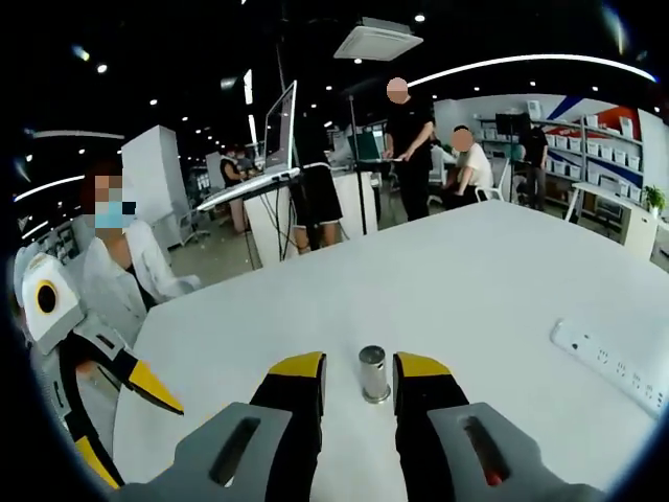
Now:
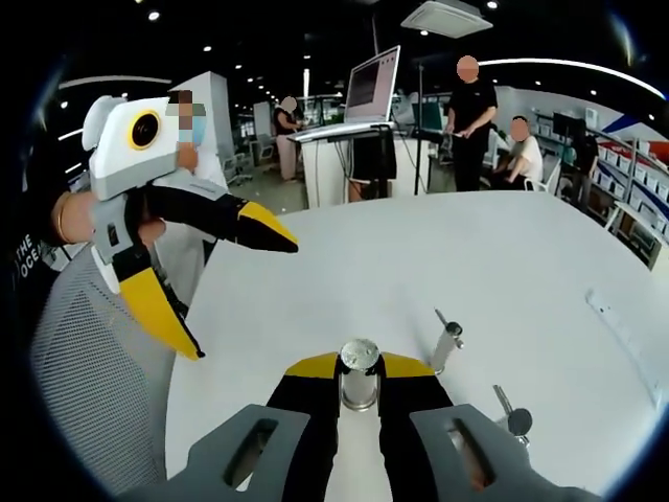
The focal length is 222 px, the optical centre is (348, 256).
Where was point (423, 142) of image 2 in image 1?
[364, 174]
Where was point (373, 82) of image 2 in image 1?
[279, 125]
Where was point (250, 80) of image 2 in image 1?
[198, 131]
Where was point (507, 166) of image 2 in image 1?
[456, 179]
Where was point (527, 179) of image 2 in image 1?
[477, 188]
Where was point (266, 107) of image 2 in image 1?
[217, 157]
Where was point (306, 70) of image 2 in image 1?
[250, 116]
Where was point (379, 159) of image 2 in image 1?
[305, 206]
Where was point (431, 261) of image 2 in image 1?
[319, 339]
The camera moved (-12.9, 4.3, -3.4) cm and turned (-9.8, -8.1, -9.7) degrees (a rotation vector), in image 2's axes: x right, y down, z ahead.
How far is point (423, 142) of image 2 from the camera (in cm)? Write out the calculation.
Match in image 1: (364, 174)
Lens distortion: too large to triangulate
Depth ≈ 175.3 cm
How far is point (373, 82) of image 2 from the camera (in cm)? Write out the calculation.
Match in image 1: (279, 125)
Lens distortion: too large to triangulate
Depth ≈ 52.2 cm
